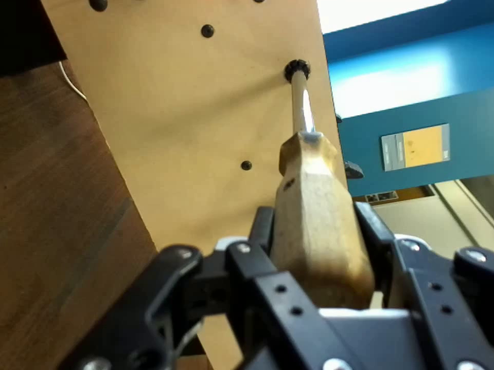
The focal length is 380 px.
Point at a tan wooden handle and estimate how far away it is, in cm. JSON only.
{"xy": [319, 251], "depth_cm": 12.4}
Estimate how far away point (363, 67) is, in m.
3.17
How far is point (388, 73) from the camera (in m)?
2.79
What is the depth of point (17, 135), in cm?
114.7
